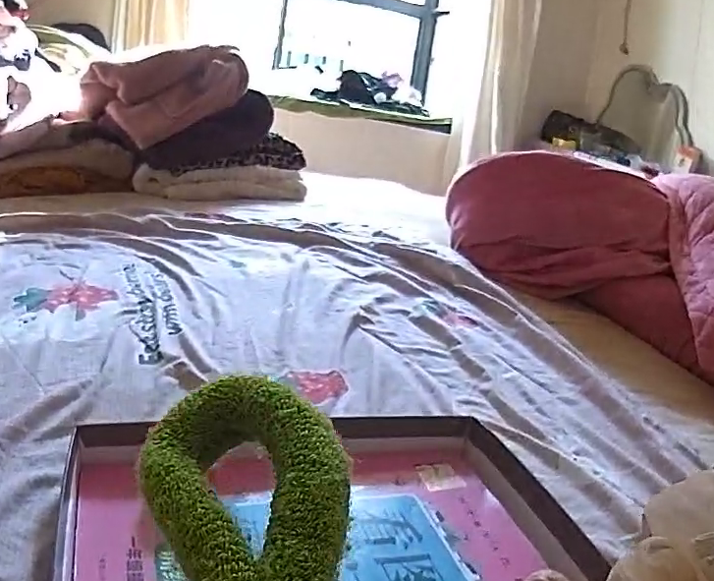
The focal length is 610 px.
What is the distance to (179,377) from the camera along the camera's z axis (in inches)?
19.62

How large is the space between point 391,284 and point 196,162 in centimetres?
64.3

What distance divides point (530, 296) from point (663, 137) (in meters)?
2.780

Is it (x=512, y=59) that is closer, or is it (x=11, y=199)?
(x=11, y=199)

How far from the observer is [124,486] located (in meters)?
0.352

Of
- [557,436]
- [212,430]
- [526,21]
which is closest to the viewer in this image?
[212,430]

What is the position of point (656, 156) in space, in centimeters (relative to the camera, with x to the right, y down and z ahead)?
(173.4, -86.8, 319.3)

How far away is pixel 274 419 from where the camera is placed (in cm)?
13.5

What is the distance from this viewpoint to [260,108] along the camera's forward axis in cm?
130.0

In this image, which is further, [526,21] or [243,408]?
[526,21]

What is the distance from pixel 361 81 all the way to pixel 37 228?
265.7 cm

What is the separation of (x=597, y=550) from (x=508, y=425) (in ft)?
0.710

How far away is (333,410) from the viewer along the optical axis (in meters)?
0.507

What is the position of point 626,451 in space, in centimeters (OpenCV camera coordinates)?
(25.6, 13.4, 51.5)

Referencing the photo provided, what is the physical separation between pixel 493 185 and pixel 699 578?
38.06 inches

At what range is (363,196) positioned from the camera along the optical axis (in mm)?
1531

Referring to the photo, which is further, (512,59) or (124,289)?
(512,59)

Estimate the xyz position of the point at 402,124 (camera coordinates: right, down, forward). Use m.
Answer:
(0.250, -0.879, 3.109)

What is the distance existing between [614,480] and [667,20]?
324.7 cm

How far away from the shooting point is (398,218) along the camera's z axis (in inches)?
51.83

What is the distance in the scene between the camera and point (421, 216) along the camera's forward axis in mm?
1382

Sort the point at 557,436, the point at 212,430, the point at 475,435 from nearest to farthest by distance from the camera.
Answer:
the point at 212,430, the point at 475,435, the point at 557,436

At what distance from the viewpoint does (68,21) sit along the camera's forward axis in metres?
2.327
